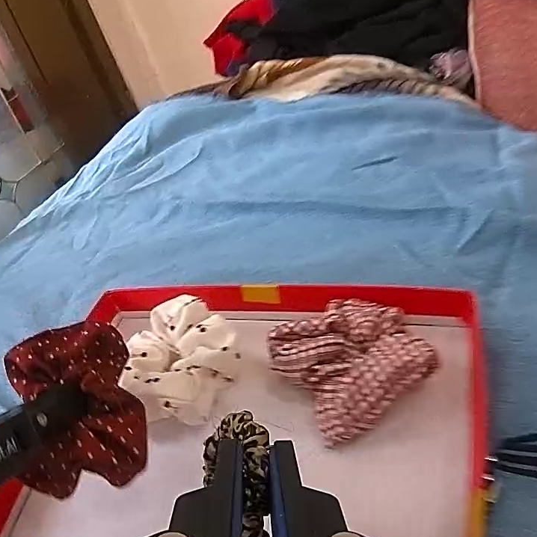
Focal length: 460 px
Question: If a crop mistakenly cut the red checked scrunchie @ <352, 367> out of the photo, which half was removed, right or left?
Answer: right

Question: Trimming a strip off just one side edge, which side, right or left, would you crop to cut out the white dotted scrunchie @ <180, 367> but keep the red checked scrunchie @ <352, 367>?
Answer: left

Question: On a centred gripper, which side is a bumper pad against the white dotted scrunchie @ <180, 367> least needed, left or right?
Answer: right

